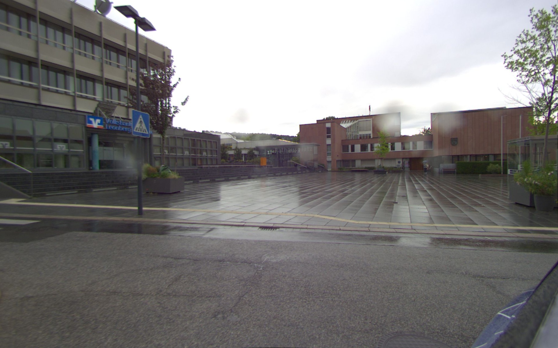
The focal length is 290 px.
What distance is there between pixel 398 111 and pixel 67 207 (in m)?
70.4

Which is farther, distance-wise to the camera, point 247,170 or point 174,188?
point 247,170

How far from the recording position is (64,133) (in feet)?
64.0

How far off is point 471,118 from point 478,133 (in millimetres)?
2537

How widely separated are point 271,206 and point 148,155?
64.1 ft

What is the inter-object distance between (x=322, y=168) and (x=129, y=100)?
4550 cm

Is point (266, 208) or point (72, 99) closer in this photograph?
point (266, 208)

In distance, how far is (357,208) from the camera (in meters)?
10.6

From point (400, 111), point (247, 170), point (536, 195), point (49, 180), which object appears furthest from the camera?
point (400, 111)

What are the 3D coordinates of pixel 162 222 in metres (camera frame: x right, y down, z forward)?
(-3.11, 1.38, 7.99)

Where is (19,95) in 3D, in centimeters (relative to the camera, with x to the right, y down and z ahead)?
(-1819, -512, 2048)

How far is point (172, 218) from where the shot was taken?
332 inches

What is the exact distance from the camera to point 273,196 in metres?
13.5

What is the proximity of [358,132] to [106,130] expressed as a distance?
60535 mm

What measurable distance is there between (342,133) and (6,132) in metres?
55.7

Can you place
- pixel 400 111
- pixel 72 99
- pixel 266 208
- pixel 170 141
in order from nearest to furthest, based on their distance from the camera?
pixel 266 208 < pixel 72 99 < pixel 170 141 < pixel 400 111

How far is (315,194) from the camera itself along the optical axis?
14.6 meters

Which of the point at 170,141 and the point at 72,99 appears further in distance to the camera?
the point at 170,141

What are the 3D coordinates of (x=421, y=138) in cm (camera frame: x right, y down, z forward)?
(2871, -603, 5667)

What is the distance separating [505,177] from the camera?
3486 centimetres

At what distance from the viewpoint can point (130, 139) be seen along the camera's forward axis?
81.9 ft

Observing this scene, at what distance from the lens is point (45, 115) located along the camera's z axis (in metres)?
18.5

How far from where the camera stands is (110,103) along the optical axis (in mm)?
24318
